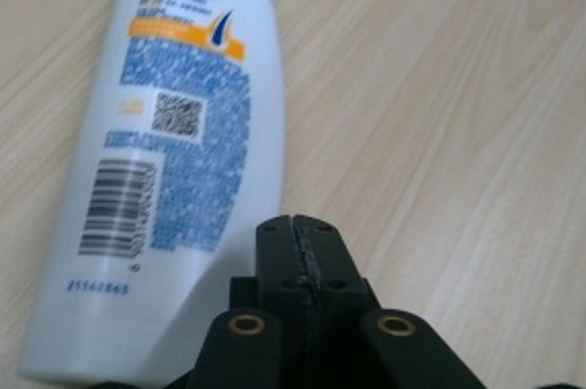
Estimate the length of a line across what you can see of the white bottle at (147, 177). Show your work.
Actual size ≈ 5.6 cm
Edge pixels: (75, 158), (276, 212)
Size in the image = √((276 - 75)² + (212 - 158)²) = 208 px
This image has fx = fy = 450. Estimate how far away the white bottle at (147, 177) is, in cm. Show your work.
Depth = focal length × actual size / size in the image = 450 × 5.6 / 208 = 12.1 cm
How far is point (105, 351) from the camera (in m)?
0.10
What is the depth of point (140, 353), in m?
0.10
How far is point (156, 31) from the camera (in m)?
0.13
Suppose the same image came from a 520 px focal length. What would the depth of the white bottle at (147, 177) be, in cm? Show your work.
Depth = focal length × actual size / size in the image = 520 × 5.6 / 208 = 14.0 cm
